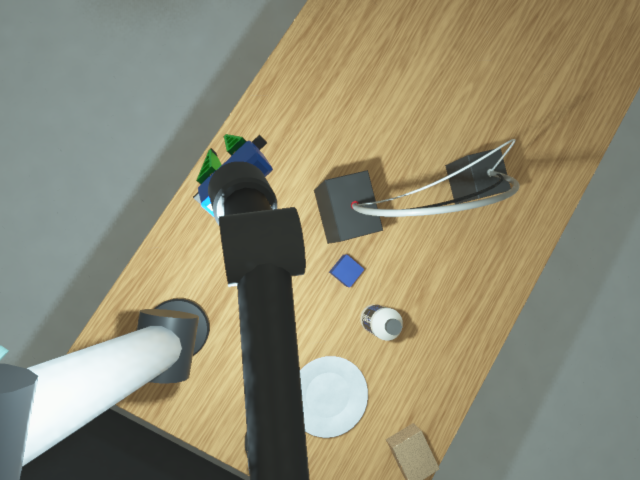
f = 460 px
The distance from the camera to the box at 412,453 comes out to 94.0cm.
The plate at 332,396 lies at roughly 95.9cm from the camera.
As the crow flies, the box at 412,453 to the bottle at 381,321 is 29.6cm.
